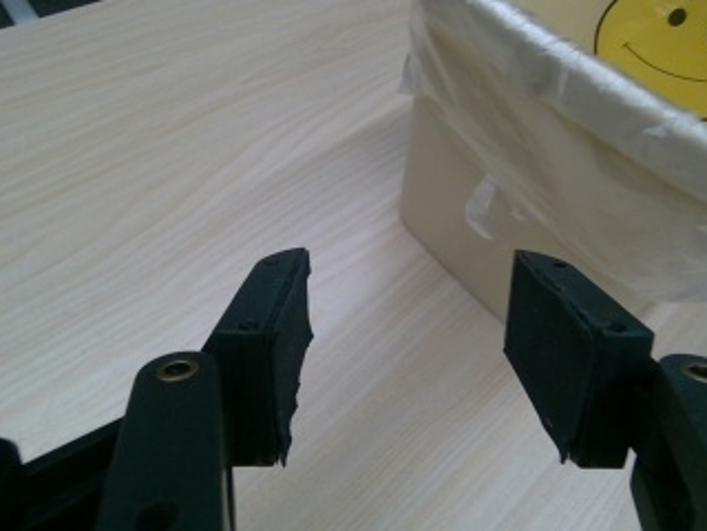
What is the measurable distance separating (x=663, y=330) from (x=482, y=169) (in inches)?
6.12

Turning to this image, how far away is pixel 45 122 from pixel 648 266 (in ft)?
1.20

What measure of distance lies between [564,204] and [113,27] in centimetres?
39.4

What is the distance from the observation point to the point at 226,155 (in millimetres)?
321

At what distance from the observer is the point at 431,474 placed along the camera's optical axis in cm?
21.4

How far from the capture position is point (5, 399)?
0.734 feet

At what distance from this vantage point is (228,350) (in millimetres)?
75

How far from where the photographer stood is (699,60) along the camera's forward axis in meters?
0.24

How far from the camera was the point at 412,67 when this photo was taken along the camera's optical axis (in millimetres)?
218

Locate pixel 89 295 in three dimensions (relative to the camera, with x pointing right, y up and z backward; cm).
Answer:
(-13.9, -1.6, -25.7)

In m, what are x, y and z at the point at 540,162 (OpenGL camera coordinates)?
(0.070, 0.038, -0.177)

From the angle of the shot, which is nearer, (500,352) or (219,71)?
(500,352)

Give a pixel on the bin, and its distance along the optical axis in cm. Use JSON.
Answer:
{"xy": [566, 186], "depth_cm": 17.1}

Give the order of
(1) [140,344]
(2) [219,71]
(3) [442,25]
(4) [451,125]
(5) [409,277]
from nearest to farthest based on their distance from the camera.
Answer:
(3) [442,25] < (4) [451,125] < (1) [140,344] < (5) [409,277] < (2) [219,71]

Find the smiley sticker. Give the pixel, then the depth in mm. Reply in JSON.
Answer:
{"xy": [692, 45], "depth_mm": 239}

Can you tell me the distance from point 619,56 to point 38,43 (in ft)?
1.37

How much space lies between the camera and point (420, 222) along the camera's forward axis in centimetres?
27.6

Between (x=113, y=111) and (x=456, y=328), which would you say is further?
(x=113, y=111)

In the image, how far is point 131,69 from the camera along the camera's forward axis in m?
0.37
